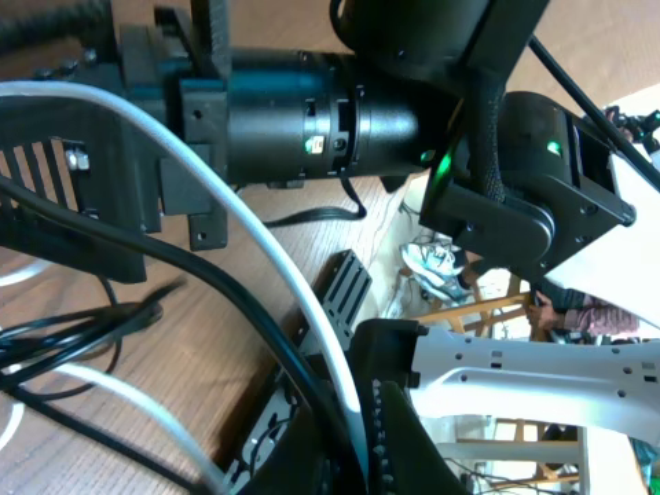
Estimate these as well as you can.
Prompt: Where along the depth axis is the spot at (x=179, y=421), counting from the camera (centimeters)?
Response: 38.4cm.

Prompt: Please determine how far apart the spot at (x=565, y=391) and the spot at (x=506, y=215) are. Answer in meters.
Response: 0.208m.

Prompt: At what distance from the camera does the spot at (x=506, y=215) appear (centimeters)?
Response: 17.3cm.

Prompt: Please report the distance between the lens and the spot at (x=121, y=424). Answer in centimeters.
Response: 35.1cm.

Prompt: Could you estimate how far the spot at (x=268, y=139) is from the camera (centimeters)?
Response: 15.8cm.

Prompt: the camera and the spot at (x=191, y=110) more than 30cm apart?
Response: No.

